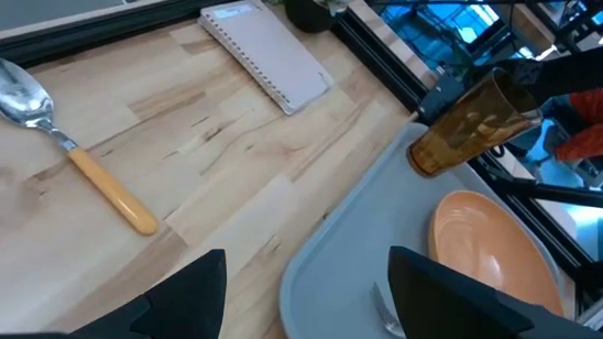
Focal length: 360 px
am i left of the spoon @ (18, 95)
Answer:
nope
Camera distance of the spoon @ (18, 95)? (in centimetres) Number only.
Answer:
29.7
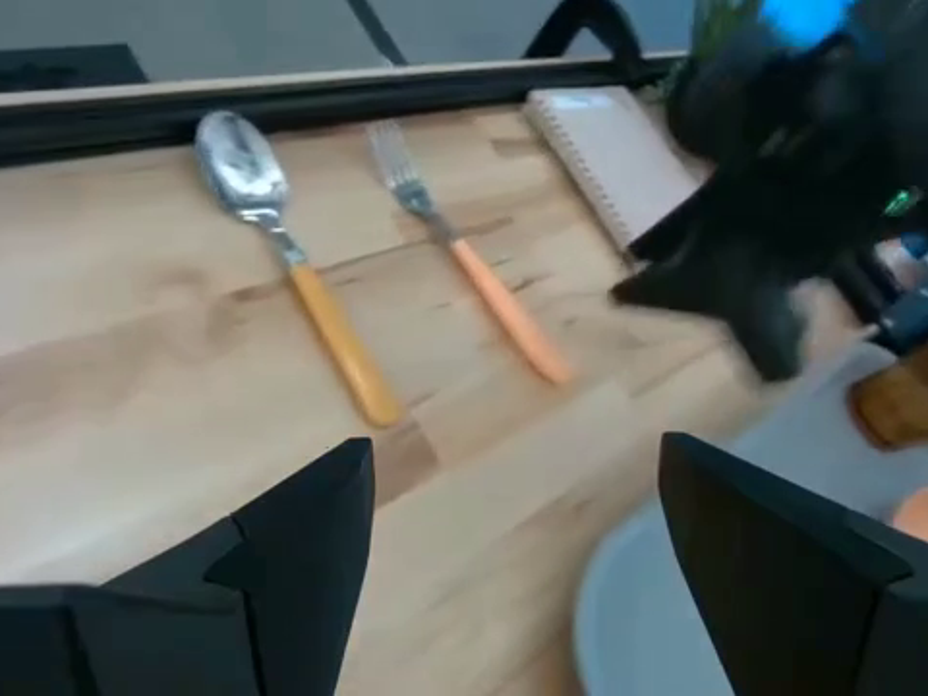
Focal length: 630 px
am i left of the spoon @ (240, 165)
Answer:
nope
Camera distance of the spoon @ (240, 165)? (in centimetres) Number only.
Answer:
34.1
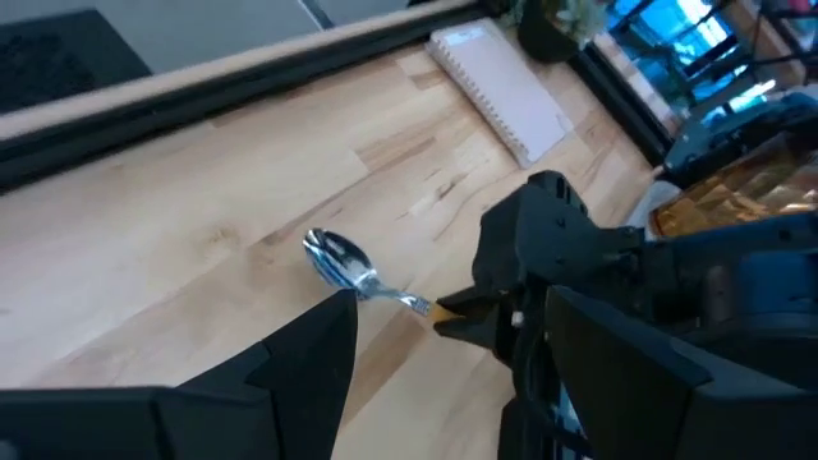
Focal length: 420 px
am i left of the spoon @ (345, 267)
Answer:
nope
Camera distance of the spoon @ (345, 267)? (in centimetres) Number only.
Answer:
28.9
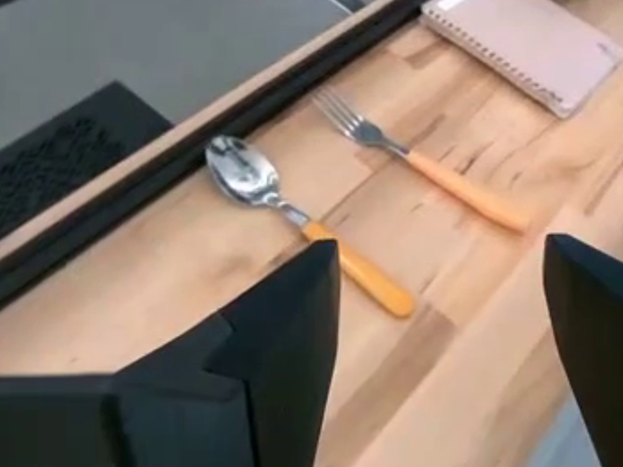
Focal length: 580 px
am i left of the spoon @ (244, 172)
Answer:
nope
Camera distance of the spoon @ (244, 172)? (in centimetres) Number only.
Answer:
43.8
